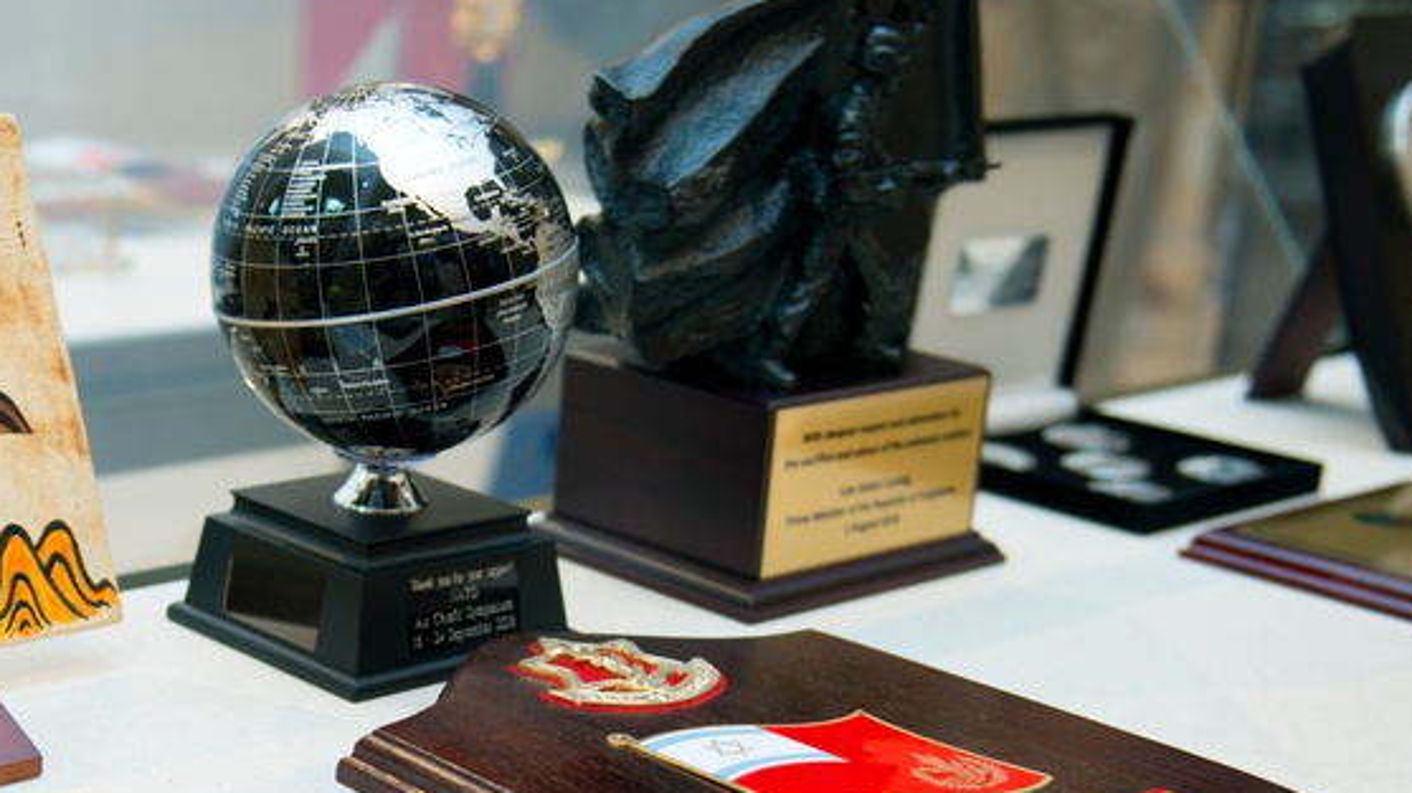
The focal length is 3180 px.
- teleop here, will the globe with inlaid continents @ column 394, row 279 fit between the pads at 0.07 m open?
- no
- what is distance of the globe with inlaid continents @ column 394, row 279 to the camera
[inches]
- 36.3 in
